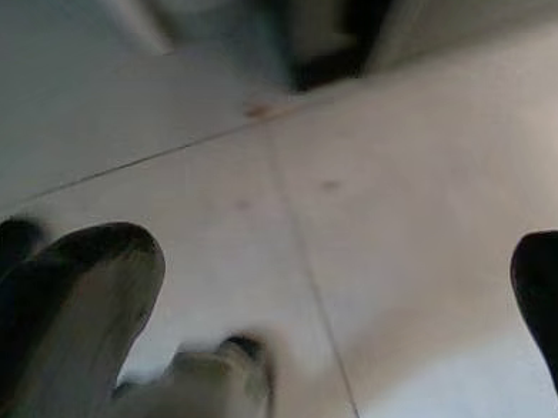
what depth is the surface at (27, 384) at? 61 mm
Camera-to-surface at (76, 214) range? 628 mm
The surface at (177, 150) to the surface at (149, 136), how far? 35 mm
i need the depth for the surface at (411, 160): 607 mm
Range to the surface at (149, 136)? 624 mm
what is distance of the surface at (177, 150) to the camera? 622 mm
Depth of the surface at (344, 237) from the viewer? 612 mm
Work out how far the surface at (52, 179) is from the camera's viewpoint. 630 mm
